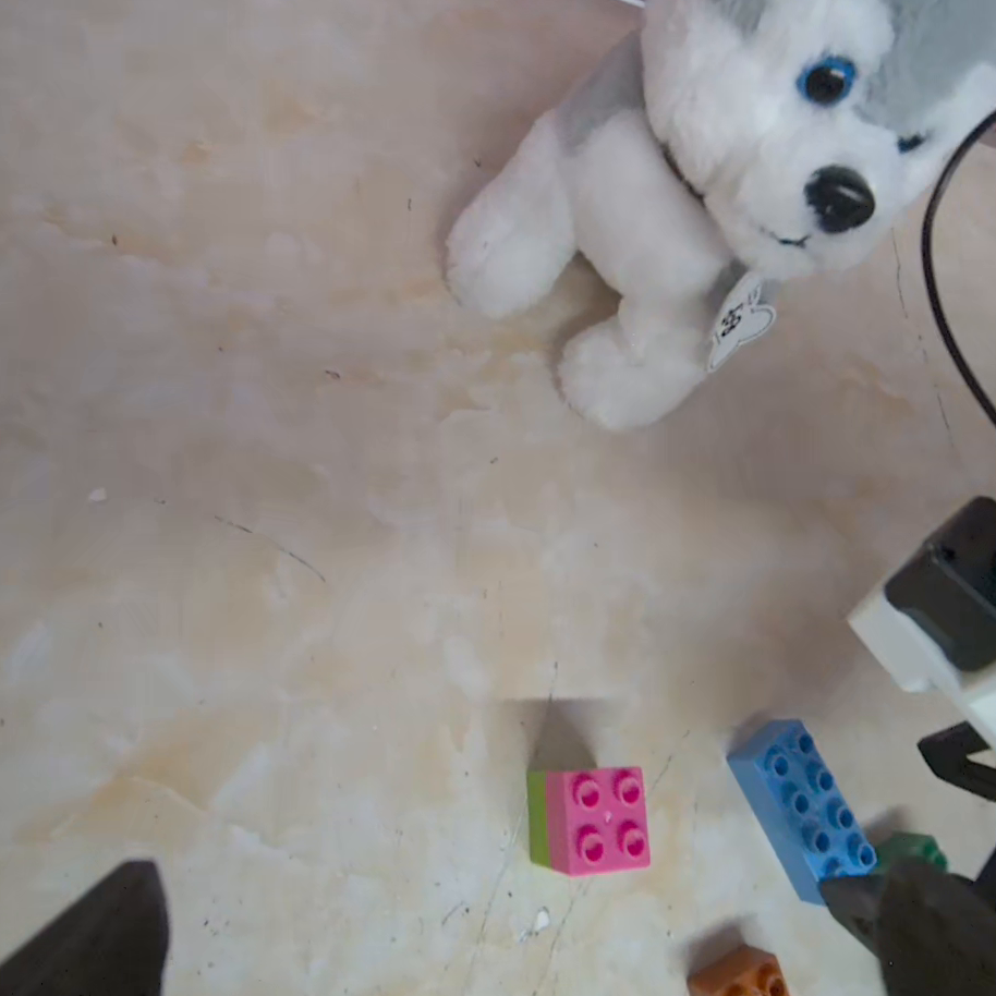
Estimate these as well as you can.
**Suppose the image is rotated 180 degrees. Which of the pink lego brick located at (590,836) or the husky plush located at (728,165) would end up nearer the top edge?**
the pink lego brick

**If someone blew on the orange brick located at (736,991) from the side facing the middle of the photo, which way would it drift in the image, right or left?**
right

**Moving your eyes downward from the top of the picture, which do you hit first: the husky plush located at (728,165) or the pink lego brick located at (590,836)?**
the husky plush

